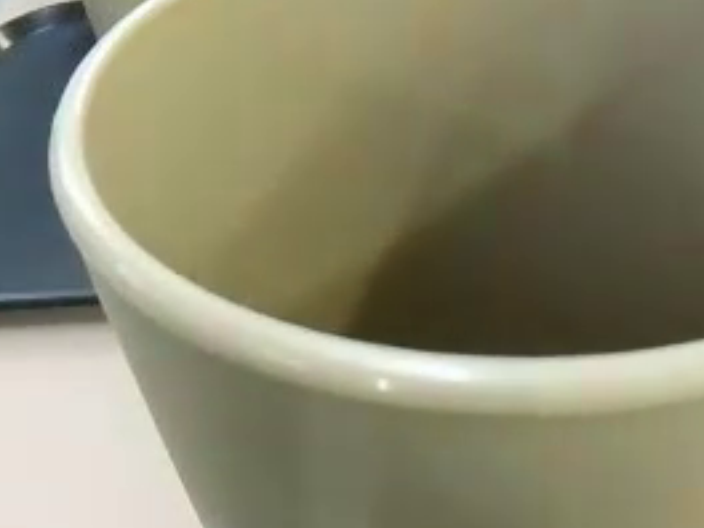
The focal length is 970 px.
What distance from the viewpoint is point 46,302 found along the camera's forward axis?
406 mm

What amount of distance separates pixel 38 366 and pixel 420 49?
0.312 metres

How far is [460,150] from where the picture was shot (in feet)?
0.422

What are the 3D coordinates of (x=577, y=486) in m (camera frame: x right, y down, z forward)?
(0.015, 0.015, 0.062)

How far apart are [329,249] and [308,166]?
0.045 feet

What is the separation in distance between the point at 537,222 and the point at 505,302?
15 mm

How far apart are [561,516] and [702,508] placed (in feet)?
0.035

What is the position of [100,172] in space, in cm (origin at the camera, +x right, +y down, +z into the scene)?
(-2.3, -0.8, 8.7)

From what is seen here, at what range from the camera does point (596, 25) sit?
0.378ft

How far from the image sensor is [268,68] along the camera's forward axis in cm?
11.3

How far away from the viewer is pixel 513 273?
0.140m

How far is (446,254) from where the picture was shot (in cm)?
13.8

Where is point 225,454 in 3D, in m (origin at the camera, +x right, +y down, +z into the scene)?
(-0.010, 0.015, 0.074)

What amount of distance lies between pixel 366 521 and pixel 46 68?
0.609m

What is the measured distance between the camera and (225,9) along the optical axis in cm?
10.6

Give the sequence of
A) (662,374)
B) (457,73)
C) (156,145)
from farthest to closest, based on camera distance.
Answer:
(457,73)
(156,145)
(662,374)

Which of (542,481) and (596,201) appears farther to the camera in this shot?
(596,201)

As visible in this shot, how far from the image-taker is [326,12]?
0.114 m

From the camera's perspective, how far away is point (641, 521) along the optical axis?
6.5cm

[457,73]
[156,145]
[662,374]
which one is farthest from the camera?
[457,73]

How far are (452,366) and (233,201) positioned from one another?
61 millimetres

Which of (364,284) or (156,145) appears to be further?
(364,284)

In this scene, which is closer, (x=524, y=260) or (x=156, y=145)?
(x=156, y=145)
